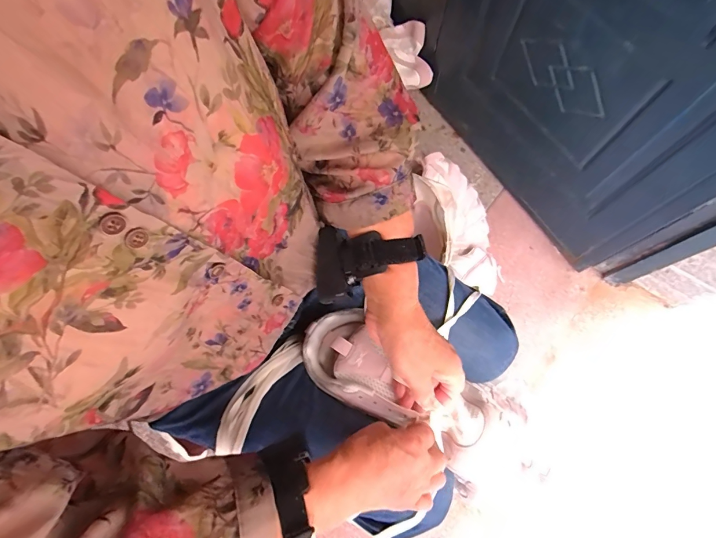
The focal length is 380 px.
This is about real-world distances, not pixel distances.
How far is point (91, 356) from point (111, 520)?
0.116 meters

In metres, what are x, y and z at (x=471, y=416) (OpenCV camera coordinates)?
(0.117, 0.153, 0.392)

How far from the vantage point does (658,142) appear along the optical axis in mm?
610

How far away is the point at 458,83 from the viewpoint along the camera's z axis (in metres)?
0.925

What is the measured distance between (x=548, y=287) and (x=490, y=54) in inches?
21.30

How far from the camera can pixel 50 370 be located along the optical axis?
0.180m

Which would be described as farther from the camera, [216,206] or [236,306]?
[236,306]

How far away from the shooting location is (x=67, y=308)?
0.583 ft

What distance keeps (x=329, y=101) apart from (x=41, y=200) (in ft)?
0.593

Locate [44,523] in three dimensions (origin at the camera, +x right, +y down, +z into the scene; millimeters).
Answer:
(-166, 135, 200)

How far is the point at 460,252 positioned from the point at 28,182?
2.284 ft

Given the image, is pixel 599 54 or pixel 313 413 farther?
pixel 599 54

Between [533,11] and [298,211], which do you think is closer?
[298,211]

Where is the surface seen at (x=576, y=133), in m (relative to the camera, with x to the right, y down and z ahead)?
(0.417, -0.258, 0.720)

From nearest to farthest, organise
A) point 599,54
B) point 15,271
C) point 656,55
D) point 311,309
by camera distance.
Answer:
point 15,271
point 311,309
point 656,55
point 599,54

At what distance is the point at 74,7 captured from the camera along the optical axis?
0.449 feet

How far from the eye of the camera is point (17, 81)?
13.3cm

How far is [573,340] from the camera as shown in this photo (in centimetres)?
89.7

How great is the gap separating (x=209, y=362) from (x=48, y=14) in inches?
9.08

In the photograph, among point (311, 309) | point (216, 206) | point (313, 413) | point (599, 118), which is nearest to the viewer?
point (216, 206)

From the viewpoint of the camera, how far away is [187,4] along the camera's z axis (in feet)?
0.511

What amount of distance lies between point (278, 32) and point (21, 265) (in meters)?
0.181

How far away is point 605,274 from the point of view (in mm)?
921
